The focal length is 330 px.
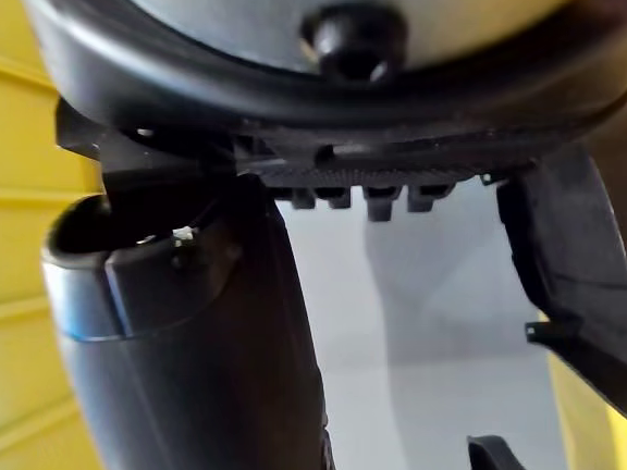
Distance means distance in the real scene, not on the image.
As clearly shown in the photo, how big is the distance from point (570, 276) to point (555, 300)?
0.01 metres

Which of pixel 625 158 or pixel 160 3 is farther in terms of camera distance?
pixel 625 158

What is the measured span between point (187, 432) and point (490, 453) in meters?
0.15

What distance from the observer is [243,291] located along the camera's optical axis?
0.06 metres

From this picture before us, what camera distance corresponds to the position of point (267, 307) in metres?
0.07

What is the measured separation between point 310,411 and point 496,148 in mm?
72

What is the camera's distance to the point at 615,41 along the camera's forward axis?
5.5 cm

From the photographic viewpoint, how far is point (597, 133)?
3.21 inches

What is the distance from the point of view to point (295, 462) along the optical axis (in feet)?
0.24

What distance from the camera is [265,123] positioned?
0.07 metres

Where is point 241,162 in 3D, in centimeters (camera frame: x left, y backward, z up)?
(1.7, -7.8, 1.7)

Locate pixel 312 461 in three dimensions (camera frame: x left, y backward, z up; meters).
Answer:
(0.000, -0.080, -0.055)

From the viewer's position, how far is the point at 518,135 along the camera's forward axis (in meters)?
0.07

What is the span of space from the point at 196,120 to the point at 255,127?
1.2 cm

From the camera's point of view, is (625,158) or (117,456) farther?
(625,158)

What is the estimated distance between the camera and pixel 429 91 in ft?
0.20

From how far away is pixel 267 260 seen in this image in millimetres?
67

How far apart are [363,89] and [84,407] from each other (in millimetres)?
77

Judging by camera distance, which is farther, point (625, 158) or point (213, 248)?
point (625, 158)

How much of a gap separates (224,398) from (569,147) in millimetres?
97

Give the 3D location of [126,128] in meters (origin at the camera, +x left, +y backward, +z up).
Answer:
(0.041, -0.073, 0.023)
